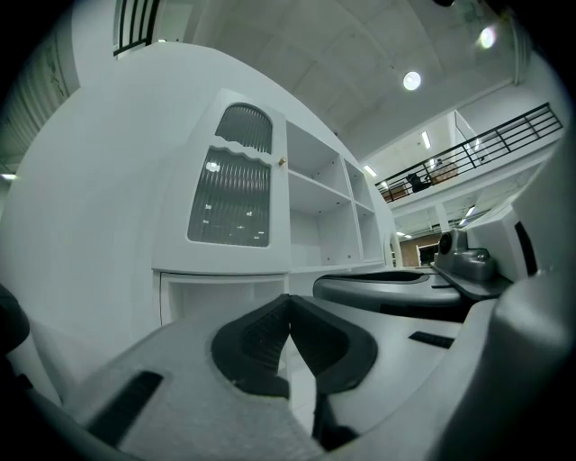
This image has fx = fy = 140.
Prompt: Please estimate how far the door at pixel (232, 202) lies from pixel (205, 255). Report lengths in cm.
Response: 13.4

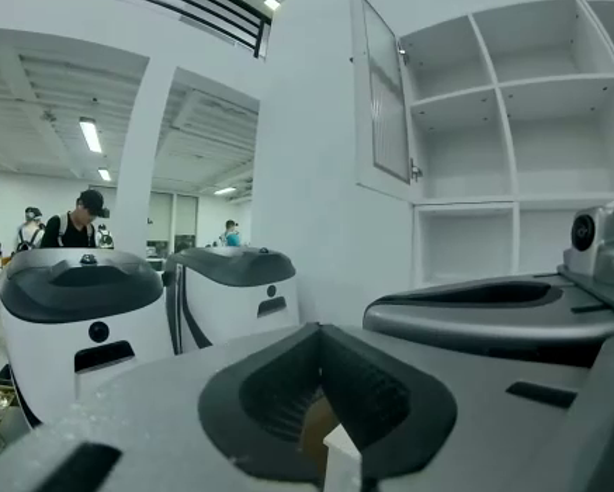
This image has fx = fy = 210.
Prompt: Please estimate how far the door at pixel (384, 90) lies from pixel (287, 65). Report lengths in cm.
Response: 144.1

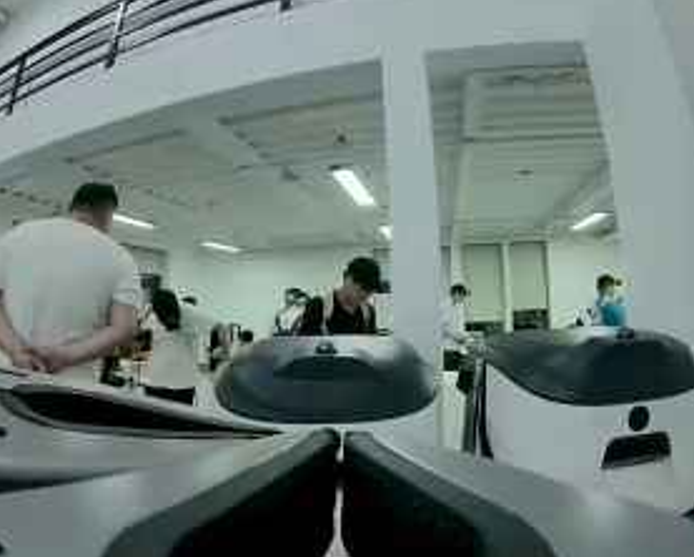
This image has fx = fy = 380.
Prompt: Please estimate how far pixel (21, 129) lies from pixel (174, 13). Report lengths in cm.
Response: 166.0

